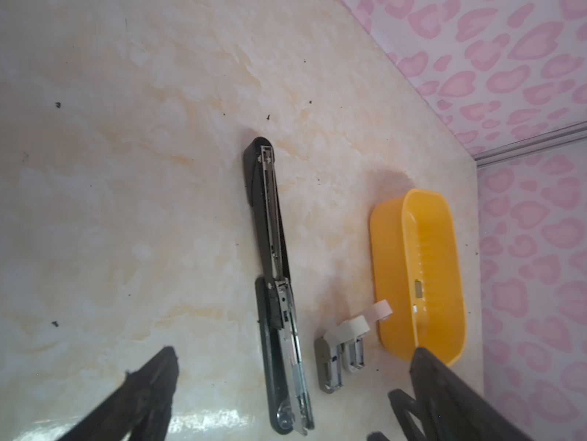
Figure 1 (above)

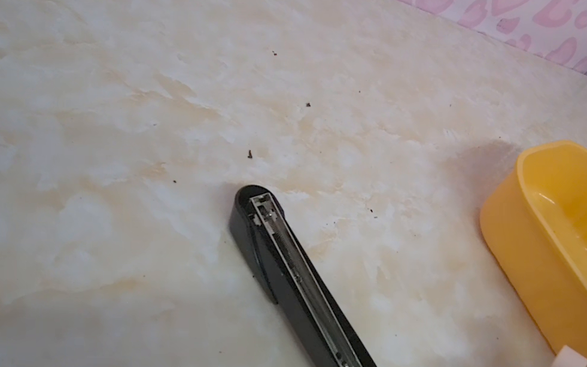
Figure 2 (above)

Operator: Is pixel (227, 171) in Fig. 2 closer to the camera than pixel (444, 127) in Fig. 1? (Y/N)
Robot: Y.
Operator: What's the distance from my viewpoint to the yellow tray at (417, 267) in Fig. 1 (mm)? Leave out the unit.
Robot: 458
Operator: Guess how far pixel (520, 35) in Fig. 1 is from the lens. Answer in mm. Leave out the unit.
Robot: 461
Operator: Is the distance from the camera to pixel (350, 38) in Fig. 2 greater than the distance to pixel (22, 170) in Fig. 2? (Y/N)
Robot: Y.
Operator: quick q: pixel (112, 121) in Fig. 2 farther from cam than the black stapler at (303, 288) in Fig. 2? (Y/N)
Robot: Y.
